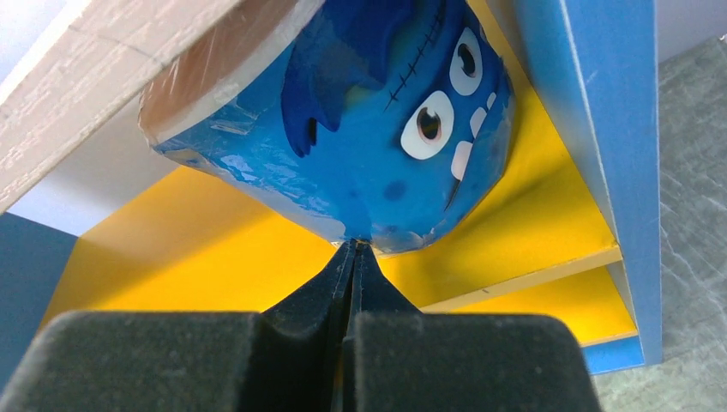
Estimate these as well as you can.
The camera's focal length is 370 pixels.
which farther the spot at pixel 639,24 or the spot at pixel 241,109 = spot at pixel 241,109
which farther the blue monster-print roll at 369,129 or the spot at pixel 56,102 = blue monster-print roll at 369,129
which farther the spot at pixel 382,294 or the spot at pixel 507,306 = spot at pixel 507,306
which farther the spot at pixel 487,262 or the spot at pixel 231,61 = spot at pixel 487,262
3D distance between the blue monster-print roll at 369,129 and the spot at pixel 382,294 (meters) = 0.044
